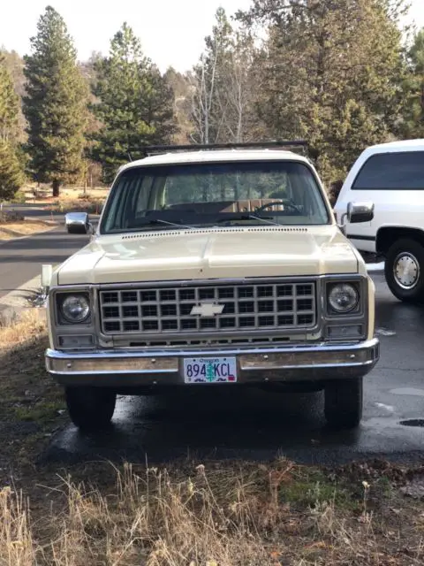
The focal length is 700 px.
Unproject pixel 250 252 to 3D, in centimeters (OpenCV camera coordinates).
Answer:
(25, -20, 454)

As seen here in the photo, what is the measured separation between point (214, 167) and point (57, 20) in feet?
202

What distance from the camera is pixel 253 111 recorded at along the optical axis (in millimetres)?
32906

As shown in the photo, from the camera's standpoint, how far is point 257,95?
31.8 meters

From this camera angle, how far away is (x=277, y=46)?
97.1ft

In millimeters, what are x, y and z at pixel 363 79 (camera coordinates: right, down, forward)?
(6434, -8648, 29781)

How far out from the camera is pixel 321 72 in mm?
29297

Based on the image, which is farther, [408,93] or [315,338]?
[408,93]

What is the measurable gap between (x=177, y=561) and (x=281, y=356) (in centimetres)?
152

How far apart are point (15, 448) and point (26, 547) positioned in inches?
74.9

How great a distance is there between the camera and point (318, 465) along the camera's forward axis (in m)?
4.43

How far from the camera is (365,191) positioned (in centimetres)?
1055

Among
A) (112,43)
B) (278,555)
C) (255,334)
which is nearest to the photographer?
(278,555)

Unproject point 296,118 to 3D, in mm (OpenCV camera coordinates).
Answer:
(3465, -6730, 28797)

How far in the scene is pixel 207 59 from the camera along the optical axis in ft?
138

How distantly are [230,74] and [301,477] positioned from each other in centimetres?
3349

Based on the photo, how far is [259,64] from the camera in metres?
29.9

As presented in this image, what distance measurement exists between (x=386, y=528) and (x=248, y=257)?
5.78ft

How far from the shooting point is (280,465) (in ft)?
14.2

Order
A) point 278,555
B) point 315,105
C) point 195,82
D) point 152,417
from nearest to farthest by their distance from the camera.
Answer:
point 278,555
point 152,417
point 315,105
point 195,82

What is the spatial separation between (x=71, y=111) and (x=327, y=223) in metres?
60.5

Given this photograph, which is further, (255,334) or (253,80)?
(253,80)
